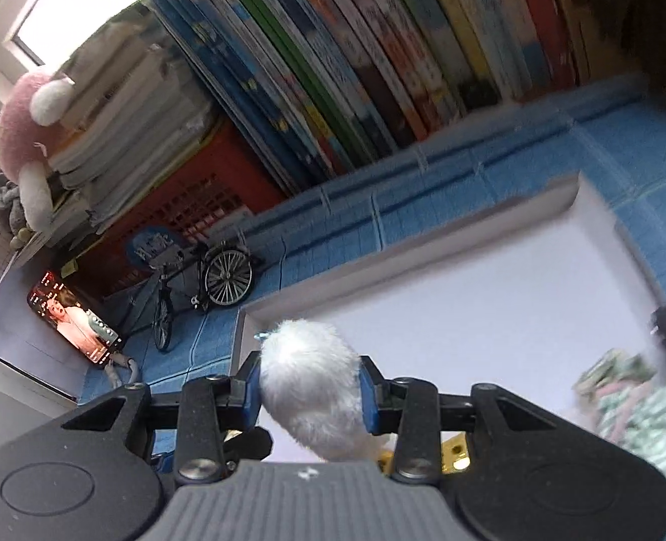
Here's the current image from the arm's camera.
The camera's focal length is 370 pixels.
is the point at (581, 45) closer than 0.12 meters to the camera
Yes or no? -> No.
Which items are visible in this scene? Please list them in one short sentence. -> The scene contains a black gripper, a fluffy white object, a white tray, a miniature bicycle, a lit phone, a red basket, books, stacked papers and a pink and white plush toy.
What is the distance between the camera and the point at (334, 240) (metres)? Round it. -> About 0.37 meters.
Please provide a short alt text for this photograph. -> A black gripper holds a fluffy white object over a shallow white tray, with a row of books behind it.
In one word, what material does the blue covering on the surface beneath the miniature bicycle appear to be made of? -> Fabric
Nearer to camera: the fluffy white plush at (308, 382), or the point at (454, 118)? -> The fluffy white plush at (308, 382).
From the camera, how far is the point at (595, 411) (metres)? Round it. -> About 0.14 meters.
